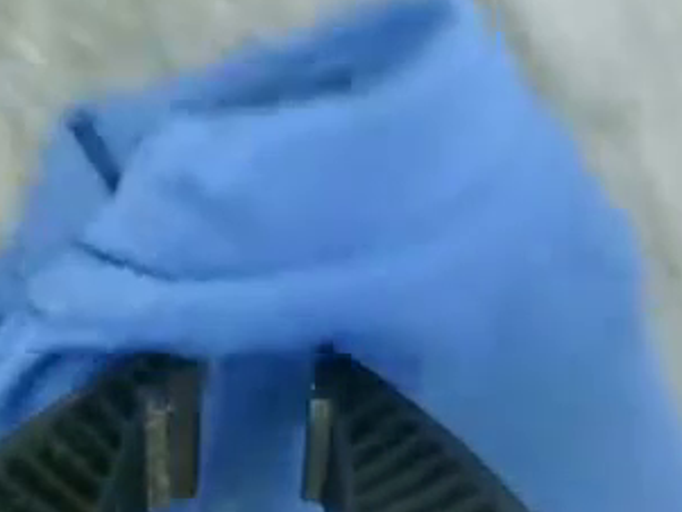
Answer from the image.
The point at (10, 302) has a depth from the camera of 12.6 cm.
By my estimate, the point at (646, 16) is 12.9 cm from the camera.
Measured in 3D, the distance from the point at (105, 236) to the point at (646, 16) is 7.2 cm.
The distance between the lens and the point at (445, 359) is 13.6 cm.
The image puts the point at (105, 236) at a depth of 12.2 cm.
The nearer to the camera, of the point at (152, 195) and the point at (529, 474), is the point at (152, 195).
